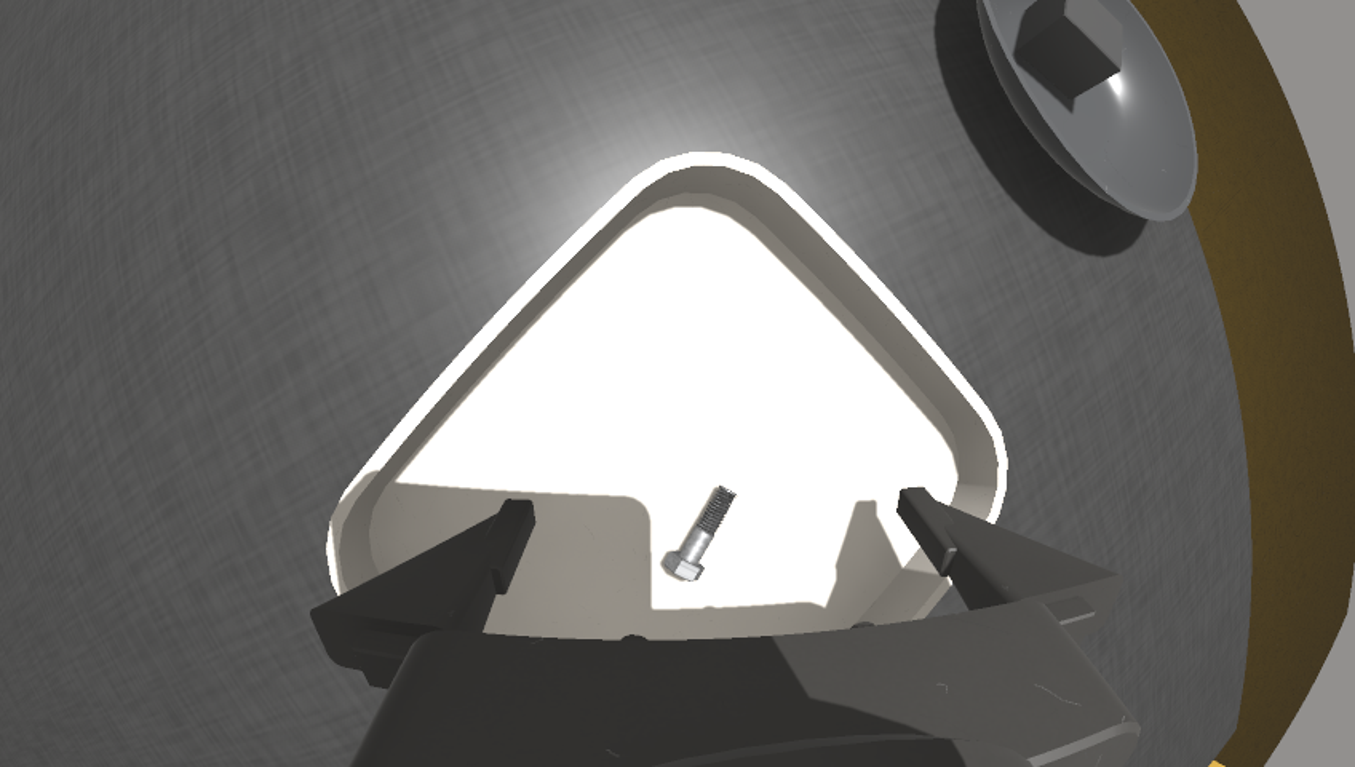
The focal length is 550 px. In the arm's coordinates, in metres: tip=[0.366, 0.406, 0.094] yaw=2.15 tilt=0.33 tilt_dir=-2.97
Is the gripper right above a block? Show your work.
Block: pixel (1071, 43)
Where the gripper would land: (708, 498)
Error right in the picture ≈ 0.141 m
Error up in the picture ≈ 0.157 m
Picture right, in the arm's axes = (cos(yaw), sin(yaw)) = (cos(2.15), sin(2.15)) = (-0.547, 0.837)
Picture up, in the arm's axes = (-sin(yaw), cos(yaw)) = (-0.837, -0.547)
Move = error right × picture right + error up × picture up = 0.141 × (-0.547, 0.837) + 0.157 × (-0.837, -0.547) = (-0.209, 0.032) m
New position = tip + move = (0.366, 0.406) + (-0.209, 0.032) = (0.157, 0.438) m
Length of the move = √((-0.209)² + 0.032²) = 0.211 m
Lined up (within 0.02 m)? 0.211 ≥ 0.02, so no
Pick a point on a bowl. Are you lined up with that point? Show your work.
Bowl: pixel (1108, 119)
Where the gripper would land: (708, 498)
Error right in the picture ≈ 0.191 m
Error up in the picture ≈ 0.148 m
Picture right, in the arm's axes = (cos(yaw), sin(yaw)) = (cos(2.15), sin(2.15)) = (-0.547, 0.837)
Picture up, in the arm's axes = (-sin(yaw), cos(yaw)) = (-0.837, -0.547)
Move = error right × picture right + error up × picture up = 0.191 × (-0.547, 0.837) + 0.148 × (-0.837, -0.547) = (-0.228, 0.079) m
New position = tip + move = (0.366, 0.406) + (-0.228, 0.079) = (0.138, 0.485) m
Length of the move = √((-0.228)² + 0.079²) = 0.241 m
Lined up (within 0.02 m)? 0.241 ≥ 0.02, so no
